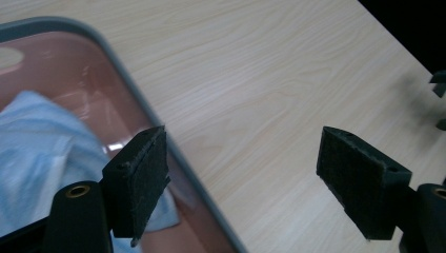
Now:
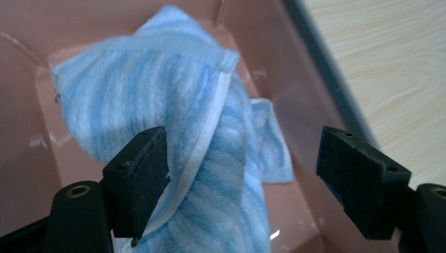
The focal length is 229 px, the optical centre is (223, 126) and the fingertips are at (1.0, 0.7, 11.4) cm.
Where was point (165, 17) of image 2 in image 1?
[22, 102]
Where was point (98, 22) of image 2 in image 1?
out of view
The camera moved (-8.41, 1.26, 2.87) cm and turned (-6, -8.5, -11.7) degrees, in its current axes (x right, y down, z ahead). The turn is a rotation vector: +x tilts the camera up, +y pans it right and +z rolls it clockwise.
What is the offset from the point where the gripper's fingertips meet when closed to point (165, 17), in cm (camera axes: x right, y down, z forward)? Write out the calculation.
Match in image 1: (22, 102)
Lens distortion: small
With the camera's turn undone = (22, 102) rotated by (6, 8.5, 11.7) degrees = (82, 47)
Disparity in x = 82 - 165 = -83 px
Pixels from centre = 82 - 223 = -141 px
Depth = (focal length * move right - pixels from centre * move ahead) / disparity = (229 * (-8.41) - (-141) * 2.87) / (-83) = (-1925.89 - (-404.67)) / (-83) = -1521.22 / (-83) = 18.3 cm
Right of the camera = (x - centre x) * depth / focal length = (165 - 223) * 18.3 / 229 = -4.6 cm
Down from the camera = (y - centre y) * depth / focal length = (17 - 126) * 18.3 / 229 = -8.7 cm
From the fingertips = (right, down, depth) - fingertips = (-4.6, -8.7, 18.3) - (1.0, 0.7, 11.4) = (-5.6, -9.4, 6.9) cm
If I closed now, would that point be between the fingertips? no
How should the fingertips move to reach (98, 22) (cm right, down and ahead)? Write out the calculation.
Match in image 1: out of view, so can't triangulate
Depth ≈ 18.4 cm
Right of the camera = (x - centre x) * depth / focal length = (98 - 223) * 18.4 / 229 = -10.0 cm
Down from the camera = (y - centre y) * depth / focal length = (22 - 126) * 18.4 / 229 = -8.4 cm
From the fingertips = (right, down, depth) - fingertips = (-10.0, -8.4, 18.4) - (1.0, 0.7, 11.4) = (-11.0, -9.1, 7.0) cm
If I closed now, would that point be between the fingertips? no
